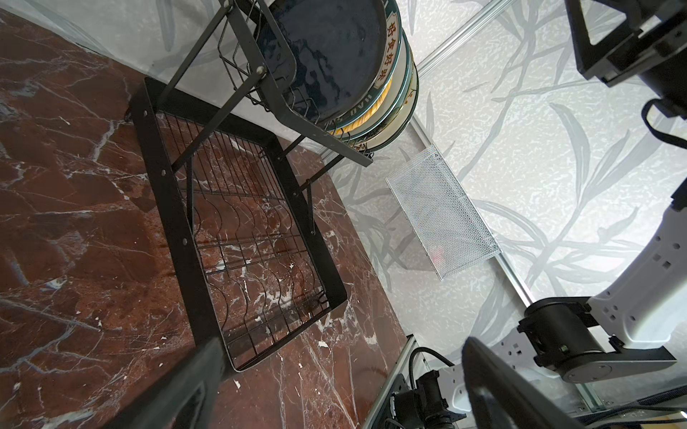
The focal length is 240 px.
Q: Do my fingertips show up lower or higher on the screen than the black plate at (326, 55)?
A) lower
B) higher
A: A) lower
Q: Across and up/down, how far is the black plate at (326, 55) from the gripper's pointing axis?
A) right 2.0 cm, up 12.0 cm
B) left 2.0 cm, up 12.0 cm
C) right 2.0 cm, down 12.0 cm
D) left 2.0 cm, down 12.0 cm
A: B) left 2.0 cm, up 12.0 cm
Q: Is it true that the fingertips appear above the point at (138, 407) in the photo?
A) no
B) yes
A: B) yes
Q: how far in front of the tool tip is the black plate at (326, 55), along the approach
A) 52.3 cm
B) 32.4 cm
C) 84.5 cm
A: B) 32.4 cm
